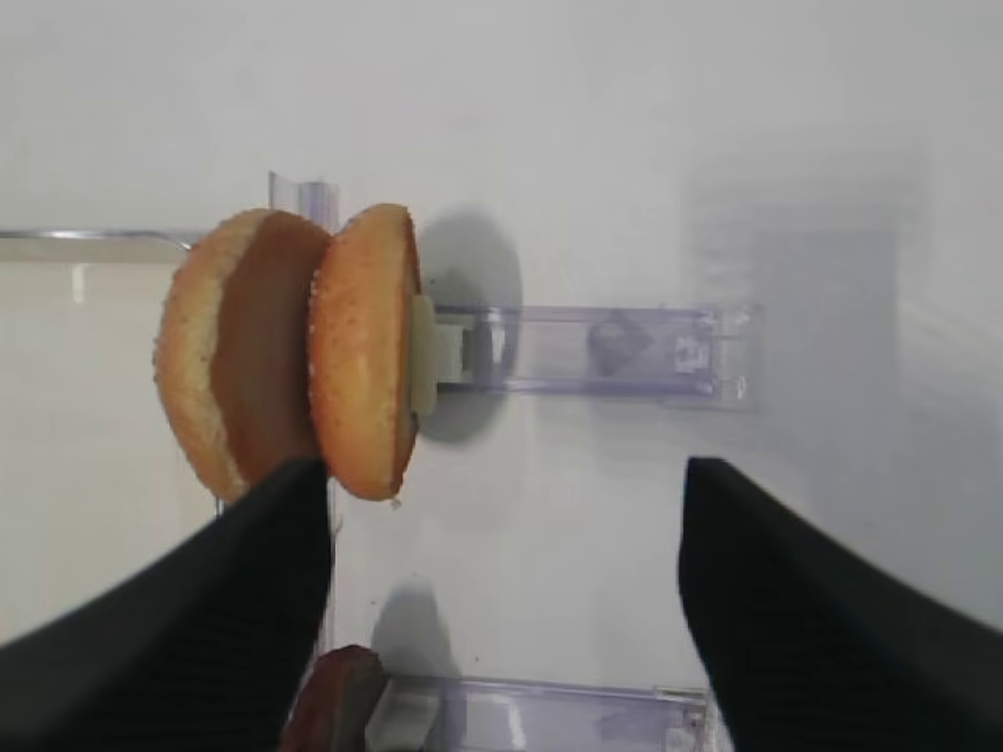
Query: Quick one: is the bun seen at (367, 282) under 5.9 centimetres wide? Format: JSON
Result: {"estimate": true}
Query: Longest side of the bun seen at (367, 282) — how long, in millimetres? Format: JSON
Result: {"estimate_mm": 85}
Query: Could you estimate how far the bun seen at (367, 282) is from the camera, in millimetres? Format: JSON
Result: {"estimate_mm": 209}
